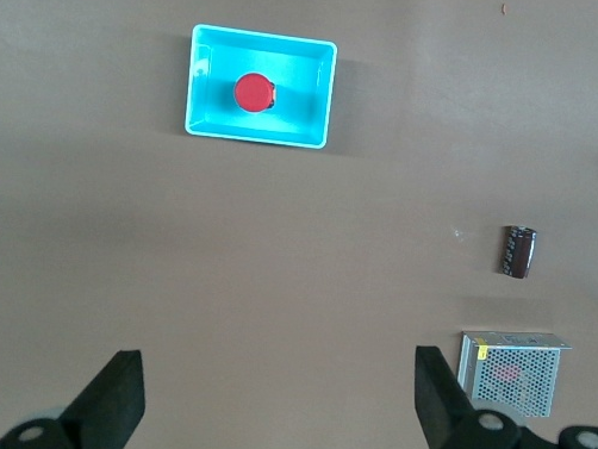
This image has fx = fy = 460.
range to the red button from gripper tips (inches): 13.1
